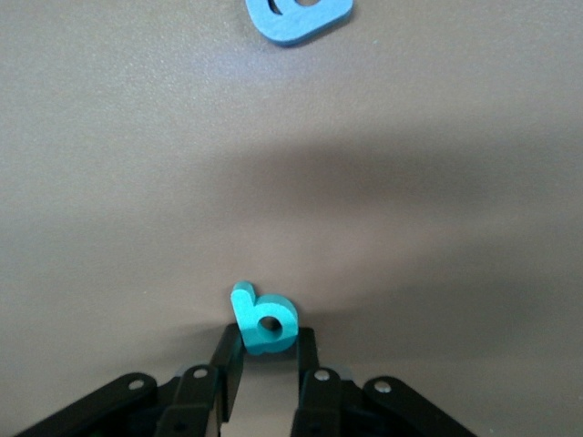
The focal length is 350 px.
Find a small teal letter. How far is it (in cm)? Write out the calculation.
Pixel: (250, 309)
Opposite edges: (238, 323), (293, 307)
Size in pixels = sqrt((293 - 238)^2 + (323 - 307)^2) = 57 px
Real size ≈ 2.4 cm
Depth = focal length * real size / size in pixels = 350 * 2.4 / 57 = 14.7 cm
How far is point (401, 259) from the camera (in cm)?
14.5
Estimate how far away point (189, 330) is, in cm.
15.7
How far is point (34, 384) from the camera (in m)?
0.168
